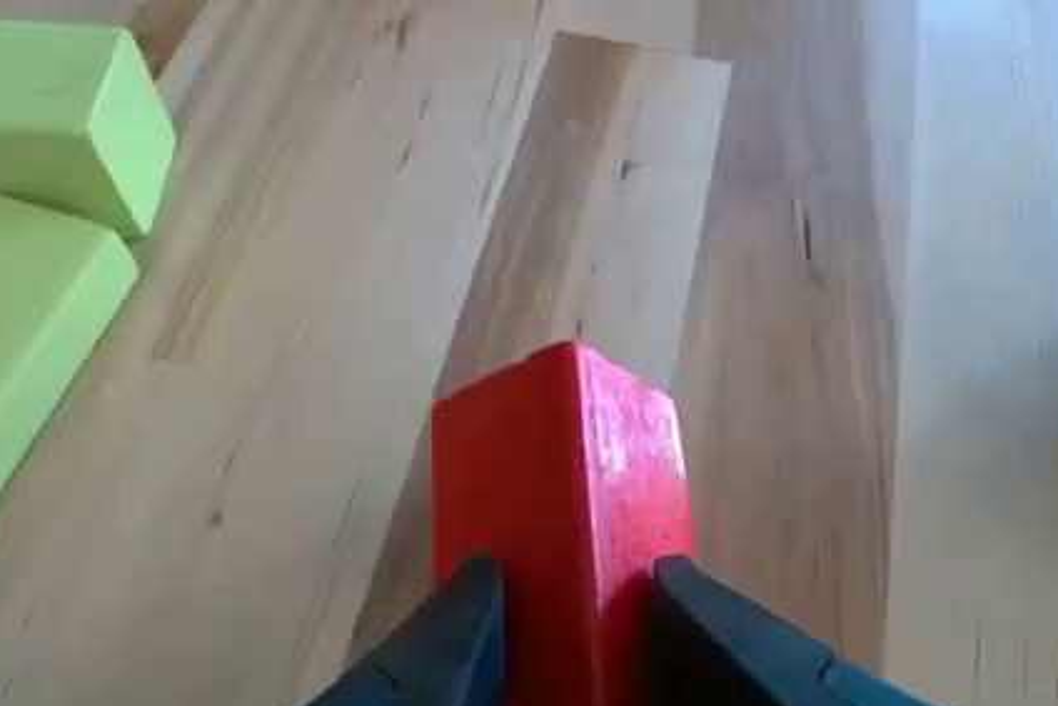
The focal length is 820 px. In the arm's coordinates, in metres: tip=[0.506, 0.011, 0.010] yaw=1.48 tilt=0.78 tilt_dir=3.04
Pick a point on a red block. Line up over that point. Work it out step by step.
Red block: pixel (567, 535)
Spot straight below the gripper: (584, 589)
Offset right in the image ≈ -0.004 m
Offset up in the image ≈ 0.002 m
Image right, in the arm's axes = (cos(yaw), sin(yaw)) = (cos(1.48), sin(1.48)) = (0.091, 0.996)
Image up, in the arm's axes = (-sin(yaw), cos(yaw)) = (-0.996, 0.091)
Move = offset right × image right + offset up × image up = -0.004 × (0.091, 0.996) + 0.002 × (-0.996, 0.091) = (-0.002, -0.004) m
New position = tip + move = (0.506, 0.011) + (-0.002, -0.004) = (0.504, 0.007) m
Distance to move = √((-0.002)² + (-0.004)²) = 0.004 m
Lined up to begin with (within 0.02 m)? 0.004 < 0.02, so yes
